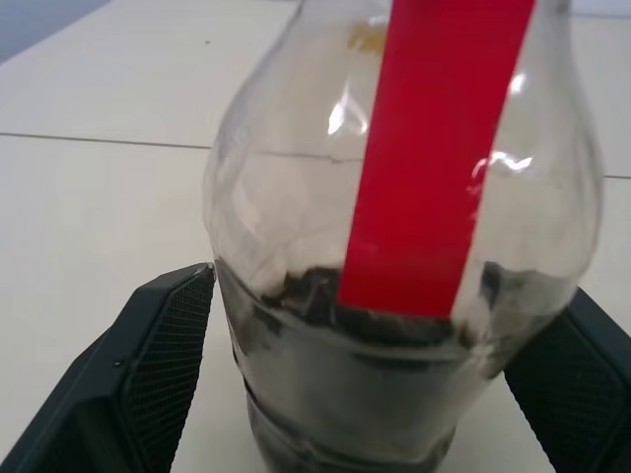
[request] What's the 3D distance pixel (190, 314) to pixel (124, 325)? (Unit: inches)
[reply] 0.6 inches
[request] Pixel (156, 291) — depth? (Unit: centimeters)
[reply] 7.6 centimeters
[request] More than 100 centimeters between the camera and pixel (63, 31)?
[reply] no
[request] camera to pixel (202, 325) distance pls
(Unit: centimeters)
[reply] 8.8 centimeters
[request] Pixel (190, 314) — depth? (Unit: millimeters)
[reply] 82 millimeters
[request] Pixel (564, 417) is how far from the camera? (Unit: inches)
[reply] 2.7 inches
